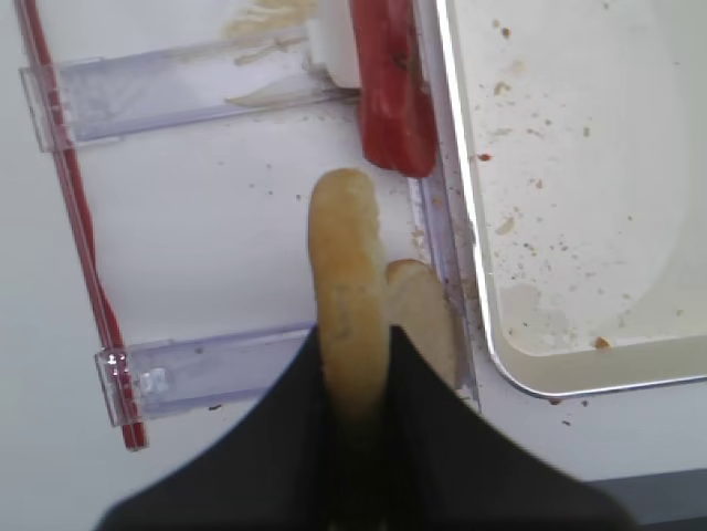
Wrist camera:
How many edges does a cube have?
A cube has twelve edges.
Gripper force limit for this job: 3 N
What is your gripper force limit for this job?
3 N
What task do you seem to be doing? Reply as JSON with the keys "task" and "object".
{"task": "handling food, perhaps making a sandwich", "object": "bread"}
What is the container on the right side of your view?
A shallow tray with crumbs in it
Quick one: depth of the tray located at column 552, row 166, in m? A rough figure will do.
0.25
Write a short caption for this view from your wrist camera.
Bread over a crumb-strewn white surface
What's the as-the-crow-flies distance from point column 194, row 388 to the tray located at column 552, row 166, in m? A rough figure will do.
0.21
